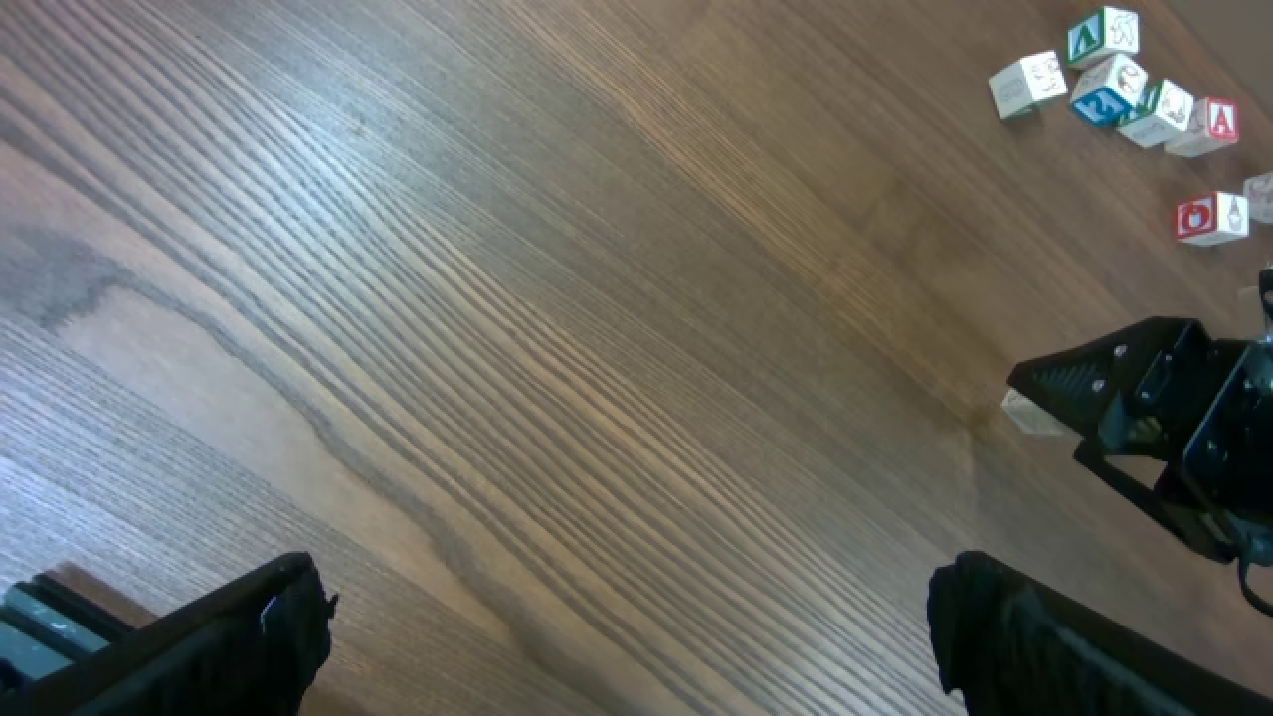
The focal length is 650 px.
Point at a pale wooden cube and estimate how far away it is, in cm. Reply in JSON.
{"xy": [1156, 122], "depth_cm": 45.7}
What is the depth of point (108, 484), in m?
0.29
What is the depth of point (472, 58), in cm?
35.5
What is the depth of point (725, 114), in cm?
39.4
